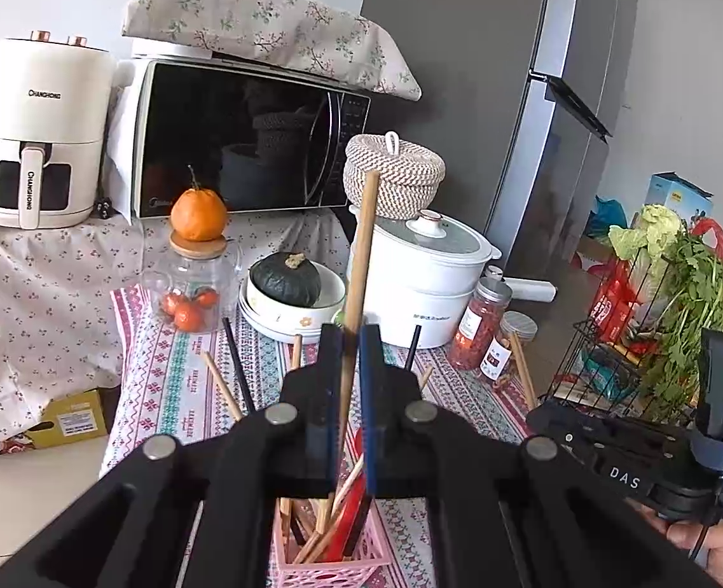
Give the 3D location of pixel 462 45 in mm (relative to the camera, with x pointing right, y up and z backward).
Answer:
(232, 540, -718)

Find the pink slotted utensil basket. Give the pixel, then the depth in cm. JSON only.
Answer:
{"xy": [325, 569], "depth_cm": 21.0}

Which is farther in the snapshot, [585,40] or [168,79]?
[585,40]

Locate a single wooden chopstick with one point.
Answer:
[360,251]

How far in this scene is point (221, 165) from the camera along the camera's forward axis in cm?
58.1

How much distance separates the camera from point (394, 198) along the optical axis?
59.0cm

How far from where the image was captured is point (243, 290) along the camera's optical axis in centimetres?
57.5

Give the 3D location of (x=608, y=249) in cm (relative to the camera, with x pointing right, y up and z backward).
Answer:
(178.6, 26.0, -240.6)

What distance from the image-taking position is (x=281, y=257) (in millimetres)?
564

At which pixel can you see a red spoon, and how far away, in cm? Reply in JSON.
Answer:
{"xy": [348, 518], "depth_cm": 26.6}

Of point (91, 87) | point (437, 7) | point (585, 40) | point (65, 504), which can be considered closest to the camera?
point (91, 87)

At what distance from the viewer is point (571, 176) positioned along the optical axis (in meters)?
0.91

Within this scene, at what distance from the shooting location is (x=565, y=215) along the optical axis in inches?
40.22

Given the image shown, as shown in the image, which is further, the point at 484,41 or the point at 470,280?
the point at 484,41

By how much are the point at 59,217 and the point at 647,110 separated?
3319 mm

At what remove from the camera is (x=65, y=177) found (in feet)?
1.46

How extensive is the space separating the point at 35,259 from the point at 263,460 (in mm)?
619

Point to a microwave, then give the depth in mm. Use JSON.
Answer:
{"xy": [252, 143], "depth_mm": 601}

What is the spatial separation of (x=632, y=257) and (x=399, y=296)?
39.7 centimetres

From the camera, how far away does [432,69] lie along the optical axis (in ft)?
2.58

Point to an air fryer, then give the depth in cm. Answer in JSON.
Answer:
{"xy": [42, 137], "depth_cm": 38.5}

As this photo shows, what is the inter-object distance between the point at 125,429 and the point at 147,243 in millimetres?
352
